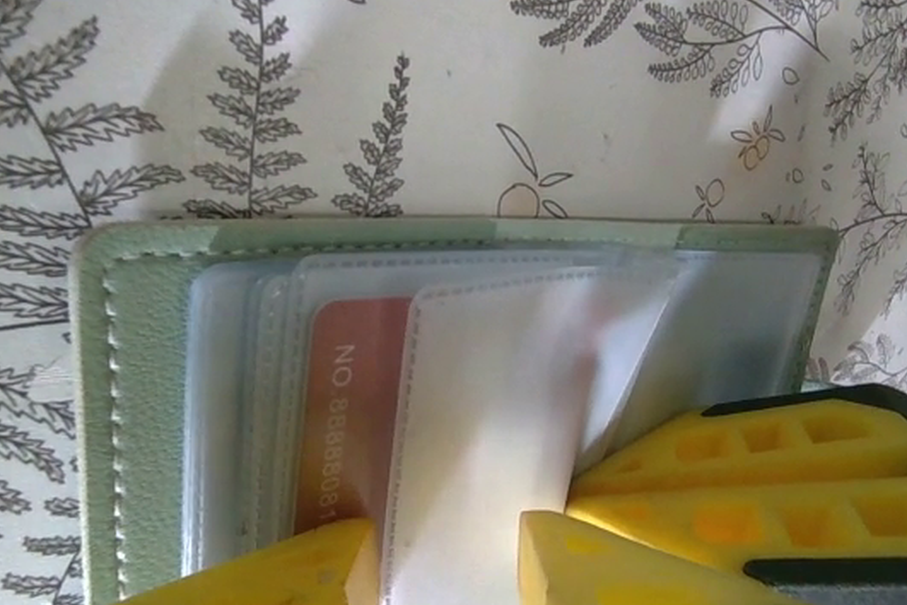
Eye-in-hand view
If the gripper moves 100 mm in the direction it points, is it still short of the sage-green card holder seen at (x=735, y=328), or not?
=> No
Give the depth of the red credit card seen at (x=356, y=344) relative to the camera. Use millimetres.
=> Around 88 mm.
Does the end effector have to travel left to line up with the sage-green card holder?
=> No
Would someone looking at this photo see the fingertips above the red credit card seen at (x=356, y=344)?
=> No.
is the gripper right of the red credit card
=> Yes
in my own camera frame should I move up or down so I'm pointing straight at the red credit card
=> The answer is up.
